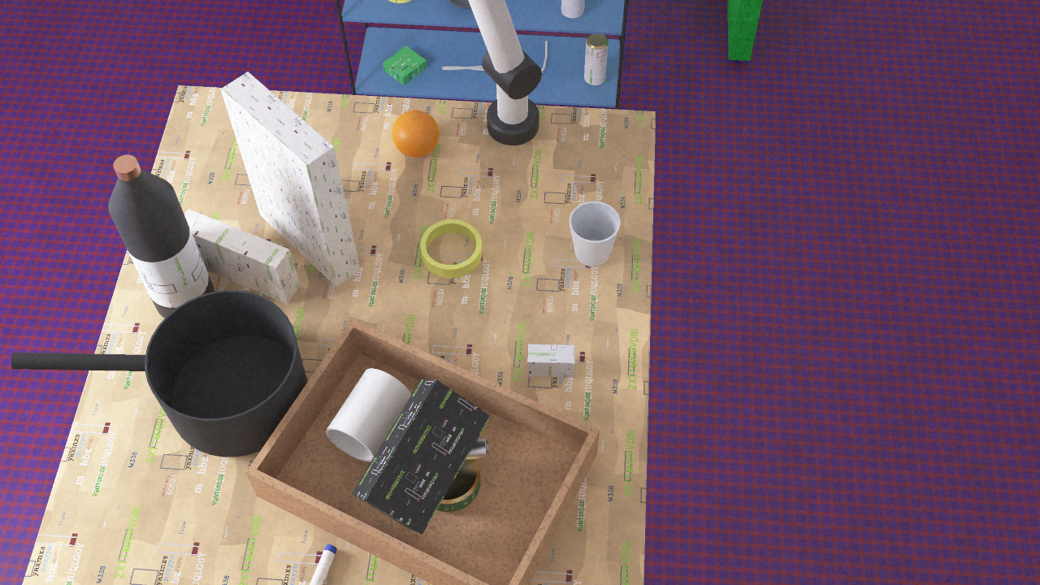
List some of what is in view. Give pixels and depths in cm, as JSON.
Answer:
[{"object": "box", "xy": [244, 257], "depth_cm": 172.0}]

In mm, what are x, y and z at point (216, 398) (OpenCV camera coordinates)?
(-425, 148, 1692)

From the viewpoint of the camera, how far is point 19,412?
8.258 feet

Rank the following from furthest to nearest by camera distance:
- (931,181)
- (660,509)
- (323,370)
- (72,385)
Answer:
(931,181) → (72,385) → (660,509) → (323,370)

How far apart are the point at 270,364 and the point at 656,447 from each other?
3.267 ft

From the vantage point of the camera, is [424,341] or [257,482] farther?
[424,341]

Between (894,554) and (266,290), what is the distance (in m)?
1.331

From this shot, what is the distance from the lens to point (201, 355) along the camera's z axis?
68.11 inches

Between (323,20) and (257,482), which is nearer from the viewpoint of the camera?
(257,482)

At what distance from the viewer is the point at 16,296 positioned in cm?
267.3

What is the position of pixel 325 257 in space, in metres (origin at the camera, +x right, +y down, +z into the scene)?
(-0.281, -0.050, 1.745)

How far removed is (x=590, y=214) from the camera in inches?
70.79

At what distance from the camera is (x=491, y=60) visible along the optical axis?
1.808m

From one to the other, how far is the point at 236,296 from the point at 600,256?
527 mm

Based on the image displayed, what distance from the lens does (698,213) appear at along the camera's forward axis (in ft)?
9.127

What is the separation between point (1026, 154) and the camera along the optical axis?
286.7 cm

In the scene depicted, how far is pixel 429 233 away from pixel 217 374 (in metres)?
0.372

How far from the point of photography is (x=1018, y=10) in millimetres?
3128
